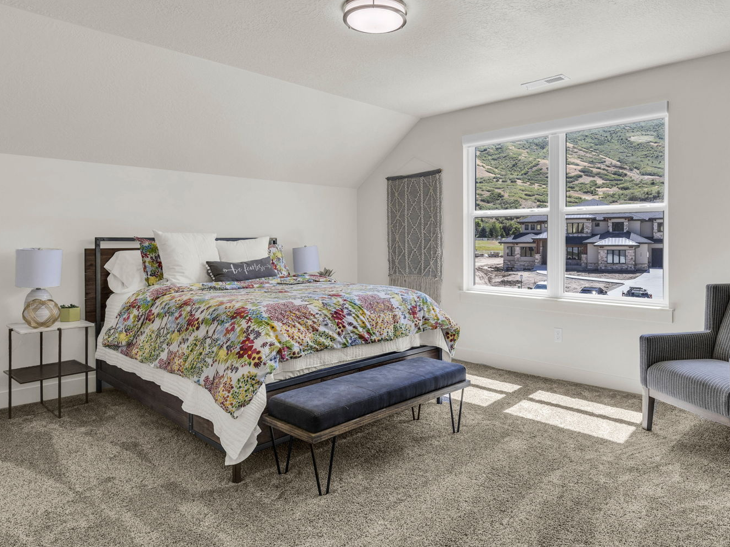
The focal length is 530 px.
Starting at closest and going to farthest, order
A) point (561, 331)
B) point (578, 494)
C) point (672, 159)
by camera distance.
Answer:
point (578, 494), point (672, 159), point (561, 331)

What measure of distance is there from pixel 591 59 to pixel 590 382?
2475 mm

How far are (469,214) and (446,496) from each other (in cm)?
313

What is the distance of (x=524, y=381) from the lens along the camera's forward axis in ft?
14.2

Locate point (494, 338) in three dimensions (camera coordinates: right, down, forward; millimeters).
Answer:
(1207, 598, 4819)

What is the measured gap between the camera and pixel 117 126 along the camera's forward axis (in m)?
4.02

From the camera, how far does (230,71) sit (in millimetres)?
3919

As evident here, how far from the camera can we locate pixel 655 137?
3854 mm

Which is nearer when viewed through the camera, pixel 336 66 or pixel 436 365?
pixel 436 365

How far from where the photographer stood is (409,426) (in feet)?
11.0

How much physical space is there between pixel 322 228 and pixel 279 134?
1335 mm

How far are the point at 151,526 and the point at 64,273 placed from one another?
257 cm

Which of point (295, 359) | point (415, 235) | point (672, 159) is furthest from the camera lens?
point (415, 235)

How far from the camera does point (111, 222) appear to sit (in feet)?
14.4

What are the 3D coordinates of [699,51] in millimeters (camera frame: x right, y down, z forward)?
(2258, -1496, 3336)

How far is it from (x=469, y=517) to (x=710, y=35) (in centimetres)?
312

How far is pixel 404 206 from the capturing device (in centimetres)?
551

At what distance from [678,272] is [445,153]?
2.38m

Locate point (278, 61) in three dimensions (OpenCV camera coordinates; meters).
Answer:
(-0.60, -1.51, 3.69)

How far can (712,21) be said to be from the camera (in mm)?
2835

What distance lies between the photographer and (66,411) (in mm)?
3810

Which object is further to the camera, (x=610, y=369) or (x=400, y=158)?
(x=400, y=158)

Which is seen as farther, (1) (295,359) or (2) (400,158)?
(2) (400,158)
